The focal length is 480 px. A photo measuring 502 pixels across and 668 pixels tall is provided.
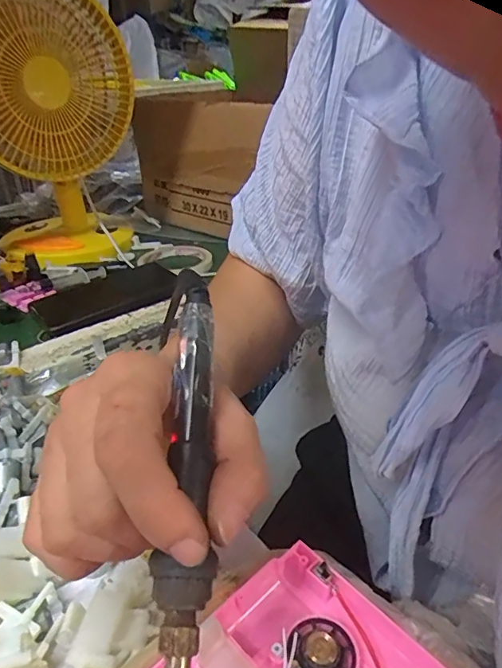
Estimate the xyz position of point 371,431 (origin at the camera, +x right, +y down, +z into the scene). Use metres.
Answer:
(0.066, 0.053, 0.261)

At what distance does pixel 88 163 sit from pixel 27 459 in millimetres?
439

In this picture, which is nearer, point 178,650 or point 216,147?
point 178,650

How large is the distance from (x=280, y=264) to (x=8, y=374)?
238 mm

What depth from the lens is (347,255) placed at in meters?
0.253

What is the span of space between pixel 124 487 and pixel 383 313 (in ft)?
0.427

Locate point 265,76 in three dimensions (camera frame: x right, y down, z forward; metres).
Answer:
(0.044, -0.806, 1.530)

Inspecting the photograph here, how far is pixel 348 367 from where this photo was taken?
10.34 inches

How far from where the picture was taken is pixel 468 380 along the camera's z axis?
197mm

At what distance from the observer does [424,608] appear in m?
0.224

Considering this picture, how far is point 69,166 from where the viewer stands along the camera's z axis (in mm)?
604

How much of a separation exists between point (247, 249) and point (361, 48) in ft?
0.549

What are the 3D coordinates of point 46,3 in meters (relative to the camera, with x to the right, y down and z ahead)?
(-0.238, -0.384, 0.558)

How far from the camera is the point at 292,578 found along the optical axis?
0.226 metres

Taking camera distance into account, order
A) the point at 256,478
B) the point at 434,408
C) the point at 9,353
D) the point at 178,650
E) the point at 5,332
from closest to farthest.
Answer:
1. the point at 178,650
2. the point at 256,478
3. the point at 434,408
4. the point at 9,353
5. the point at 5,332

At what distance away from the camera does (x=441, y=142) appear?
0.194 metres

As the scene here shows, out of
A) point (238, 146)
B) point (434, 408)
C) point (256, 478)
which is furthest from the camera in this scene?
point (238, 146)

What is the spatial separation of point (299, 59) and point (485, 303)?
18.7cm

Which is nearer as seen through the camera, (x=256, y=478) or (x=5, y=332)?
(x=256, y=478)

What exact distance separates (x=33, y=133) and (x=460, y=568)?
0.615 meters

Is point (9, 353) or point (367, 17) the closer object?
point (367, 17)

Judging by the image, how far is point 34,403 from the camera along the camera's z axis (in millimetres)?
373

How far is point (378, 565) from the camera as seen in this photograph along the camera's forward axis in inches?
11.85
